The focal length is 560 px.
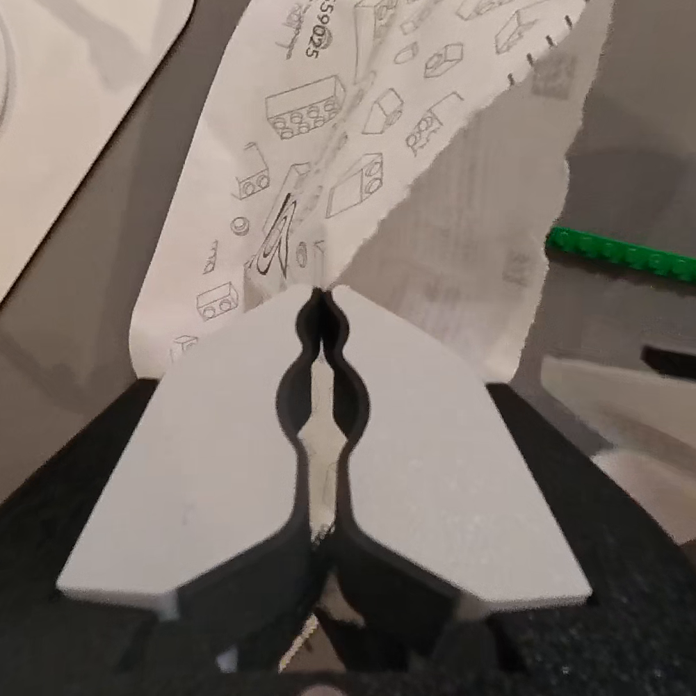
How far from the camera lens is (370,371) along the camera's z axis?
3.90 inches

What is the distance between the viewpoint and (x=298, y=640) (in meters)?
0.26

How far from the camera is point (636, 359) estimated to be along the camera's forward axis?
216 millimetres

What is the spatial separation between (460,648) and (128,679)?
3.3 cm

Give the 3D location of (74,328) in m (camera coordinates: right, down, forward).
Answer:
(-0.126, -0.010, 0.250)

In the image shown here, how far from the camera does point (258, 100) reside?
0.673 ft

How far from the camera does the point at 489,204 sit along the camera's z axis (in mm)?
148

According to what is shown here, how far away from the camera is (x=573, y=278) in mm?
213

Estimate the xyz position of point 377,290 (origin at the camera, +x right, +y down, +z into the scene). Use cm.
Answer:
(0.7, -1.6, 15.4)

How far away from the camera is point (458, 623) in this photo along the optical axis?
63 mm

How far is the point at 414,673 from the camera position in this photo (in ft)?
0.18

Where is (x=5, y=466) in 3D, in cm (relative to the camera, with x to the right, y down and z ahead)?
(-17.3, 5.8, 27.3)

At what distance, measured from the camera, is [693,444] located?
9.9 centimetres
